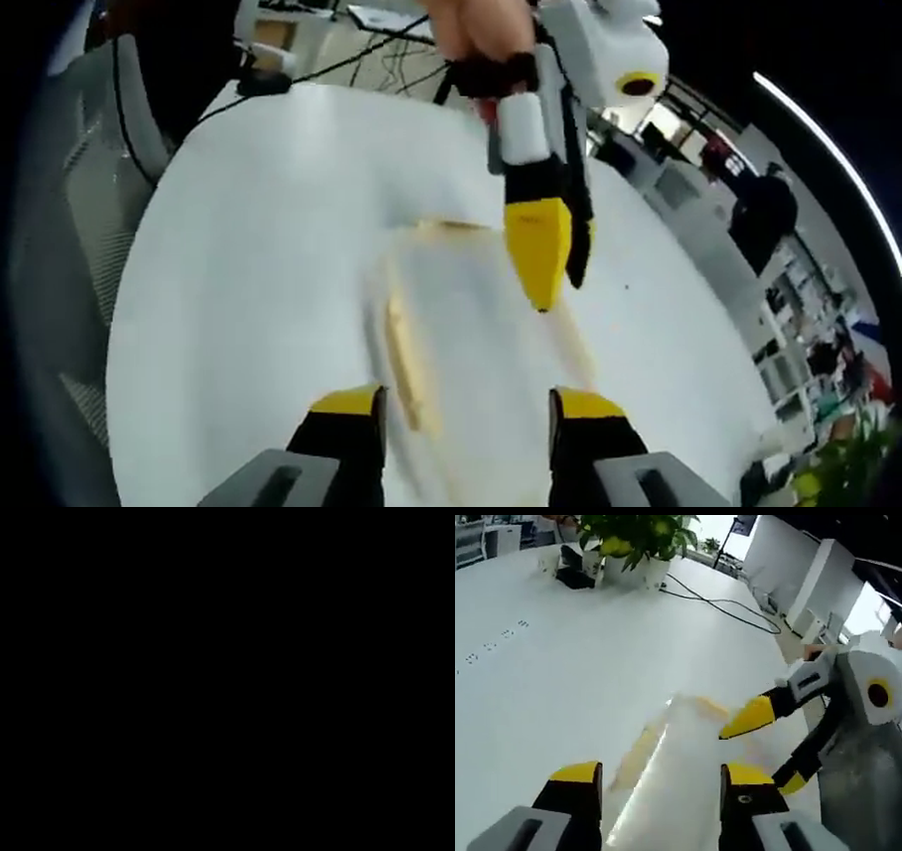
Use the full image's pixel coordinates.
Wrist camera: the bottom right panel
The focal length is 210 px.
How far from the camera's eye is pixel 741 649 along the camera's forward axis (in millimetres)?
525

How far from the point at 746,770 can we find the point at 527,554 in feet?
3.40

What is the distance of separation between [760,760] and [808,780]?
5.11 inches

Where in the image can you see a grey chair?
[869,780]

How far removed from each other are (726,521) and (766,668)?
17.058 ft

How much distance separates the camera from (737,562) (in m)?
3.36

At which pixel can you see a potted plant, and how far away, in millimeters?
(631, 521), 415 millimeters

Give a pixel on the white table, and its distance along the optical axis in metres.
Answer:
[497, 690], 0.197 metres

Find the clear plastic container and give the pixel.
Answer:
(671, 790)

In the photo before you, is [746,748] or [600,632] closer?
[746,748]

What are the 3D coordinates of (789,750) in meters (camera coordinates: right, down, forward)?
(0.191, 0.117, 0.313)

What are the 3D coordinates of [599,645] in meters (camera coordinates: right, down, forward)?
(-0.134, -0.063, 0.338)

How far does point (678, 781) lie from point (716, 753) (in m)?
0.07

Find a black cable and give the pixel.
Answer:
(730, 602)

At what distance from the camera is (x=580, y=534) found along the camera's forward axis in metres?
0.46

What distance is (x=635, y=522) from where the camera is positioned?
16.53 inches

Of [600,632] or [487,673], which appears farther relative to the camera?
[600,632]

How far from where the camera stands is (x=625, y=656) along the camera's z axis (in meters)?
0.34

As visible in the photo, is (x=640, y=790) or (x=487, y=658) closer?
(x=640, y=790)

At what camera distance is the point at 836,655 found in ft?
0.48

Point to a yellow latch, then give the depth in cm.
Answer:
(639,757), 22.4 cm

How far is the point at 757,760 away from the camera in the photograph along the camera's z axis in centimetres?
27.7

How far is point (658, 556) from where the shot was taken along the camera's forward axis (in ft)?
1.75
